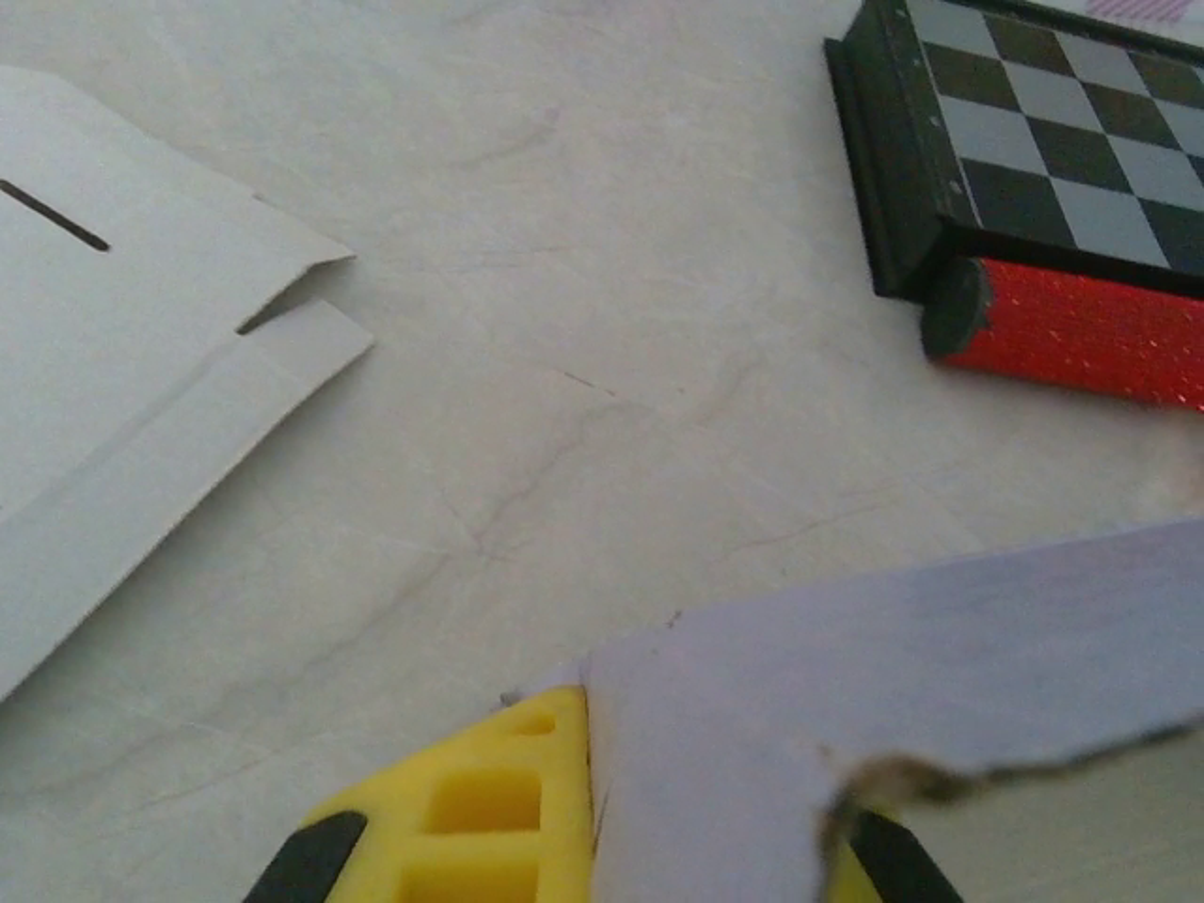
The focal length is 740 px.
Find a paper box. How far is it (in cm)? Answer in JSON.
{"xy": [140, 258], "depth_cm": 20.9}
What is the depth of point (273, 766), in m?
0.169
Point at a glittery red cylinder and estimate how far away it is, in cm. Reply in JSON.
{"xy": [1039, 324], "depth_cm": 25.6}
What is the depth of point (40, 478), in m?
0.173
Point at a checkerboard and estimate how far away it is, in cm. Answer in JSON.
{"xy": [1077, 132], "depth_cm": 31.3}
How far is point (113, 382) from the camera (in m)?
0.189
